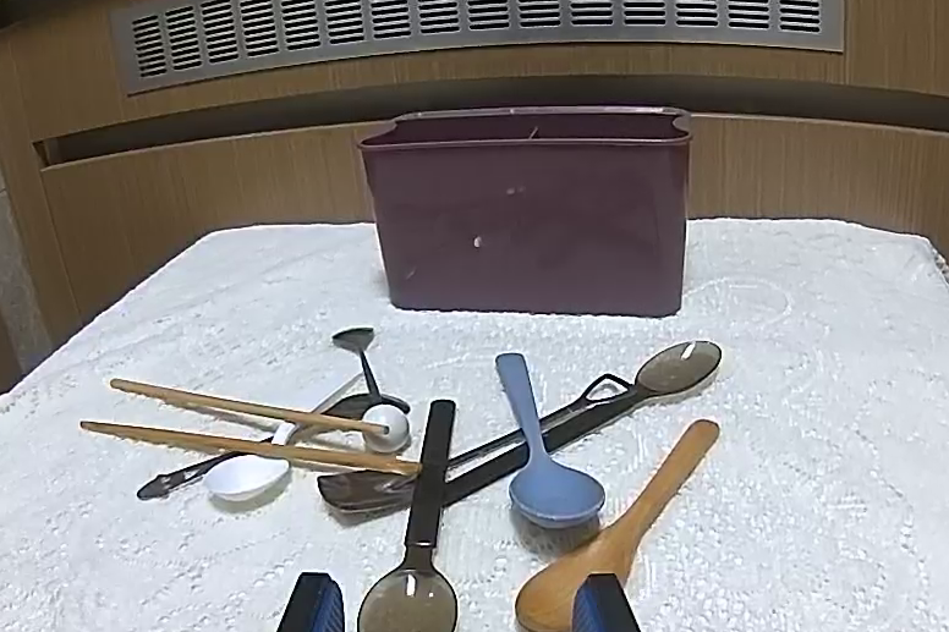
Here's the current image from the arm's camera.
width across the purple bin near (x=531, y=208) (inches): 6.9
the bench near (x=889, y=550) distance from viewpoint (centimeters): 24.2
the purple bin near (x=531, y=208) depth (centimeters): 39.8
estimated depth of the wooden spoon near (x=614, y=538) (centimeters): 26.1
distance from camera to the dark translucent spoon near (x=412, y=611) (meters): 0.238
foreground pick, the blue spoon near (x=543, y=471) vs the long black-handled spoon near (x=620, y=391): blue spoon
